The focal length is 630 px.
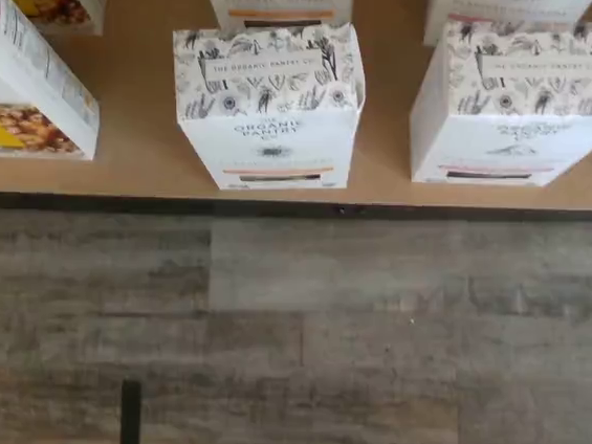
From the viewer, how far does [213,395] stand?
62.0cm

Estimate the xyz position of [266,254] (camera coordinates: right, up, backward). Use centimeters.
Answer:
(-3.0, -3.4, -64.9)

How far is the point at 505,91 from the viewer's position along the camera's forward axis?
16.08 inches

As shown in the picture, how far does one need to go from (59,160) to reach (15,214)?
111mm

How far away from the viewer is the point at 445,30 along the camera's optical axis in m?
0.42

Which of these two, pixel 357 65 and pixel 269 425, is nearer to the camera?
pixel 357 65

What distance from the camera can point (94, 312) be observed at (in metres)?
0.64

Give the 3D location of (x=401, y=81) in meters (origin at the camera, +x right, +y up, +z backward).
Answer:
(0.101, 0.135, -0.606)

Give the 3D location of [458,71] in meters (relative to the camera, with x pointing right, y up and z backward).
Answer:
(0.105, 0.097, -0.412)

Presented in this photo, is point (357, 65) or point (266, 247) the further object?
point (266, 247)

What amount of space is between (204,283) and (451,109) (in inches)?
13.15

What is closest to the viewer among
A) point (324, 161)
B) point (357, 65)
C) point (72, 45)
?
point (357, 65)

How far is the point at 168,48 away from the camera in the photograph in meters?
0.62

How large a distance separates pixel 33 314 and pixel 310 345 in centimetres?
28.3

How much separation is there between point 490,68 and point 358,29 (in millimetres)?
238

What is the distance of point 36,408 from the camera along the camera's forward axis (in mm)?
625

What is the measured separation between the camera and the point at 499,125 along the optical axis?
421mm

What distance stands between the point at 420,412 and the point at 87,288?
1.163 feet

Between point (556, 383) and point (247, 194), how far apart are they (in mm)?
346

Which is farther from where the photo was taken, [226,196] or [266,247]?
[266,247]

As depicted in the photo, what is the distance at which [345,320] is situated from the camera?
631mm

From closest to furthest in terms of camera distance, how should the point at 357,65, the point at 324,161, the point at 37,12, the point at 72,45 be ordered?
the point at 357,65
the point at 324,161
the point at 37,12
the point at 72,45

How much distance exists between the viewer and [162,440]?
2.012ft
